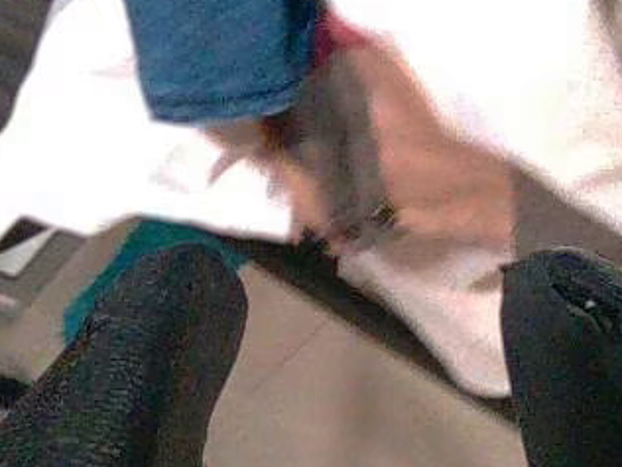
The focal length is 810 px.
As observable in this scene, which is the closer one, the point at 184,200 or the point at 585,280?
the point at 585,280

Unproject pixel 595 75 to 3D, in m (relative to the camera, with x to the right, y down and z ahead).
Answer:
(0.082, -0.046, 0.231)

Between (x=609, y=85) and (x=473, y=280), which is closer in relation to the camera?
(x=609, y=85)

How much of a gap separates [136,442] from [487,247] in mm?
236

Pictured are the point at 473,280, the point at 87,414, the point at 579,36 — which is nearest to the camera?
the point at 87,414

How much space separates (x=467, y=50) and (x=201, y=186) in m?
0.141

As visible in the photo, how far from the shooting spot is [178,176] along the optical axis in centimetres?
34.4

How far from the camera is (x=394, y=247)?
30.5cm

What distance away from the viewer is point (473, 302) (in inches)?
13.67

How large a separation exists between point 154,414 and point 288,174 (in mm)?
224

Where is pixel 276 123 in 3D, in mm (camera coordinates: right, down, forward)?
(-12, -39, 282)

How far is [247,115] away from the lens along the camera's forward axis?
0.837 ft

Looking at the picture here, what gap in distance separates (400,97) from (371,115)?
0.046ft

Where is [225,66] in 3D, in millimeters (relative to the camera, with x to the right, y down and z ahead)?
(-27, -52, 246)

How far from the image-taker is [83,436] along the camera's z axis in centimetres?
6.3

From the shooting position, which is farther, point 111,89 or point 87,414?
point 111,89

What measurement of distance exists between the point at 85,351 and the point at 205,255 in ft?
0.085

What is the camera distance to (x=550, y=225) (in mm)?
269

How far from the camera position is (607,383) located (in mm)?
72

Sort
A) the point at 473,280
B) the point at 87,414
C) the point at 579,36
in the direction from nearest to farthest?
the point at 87,414, the point at 579,36, the point at 473,280

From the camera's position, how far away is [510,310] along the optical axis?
10.1 centimetres

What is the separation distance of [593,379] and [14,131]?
411mm

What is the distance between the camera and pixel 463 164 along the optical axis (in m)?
0.261
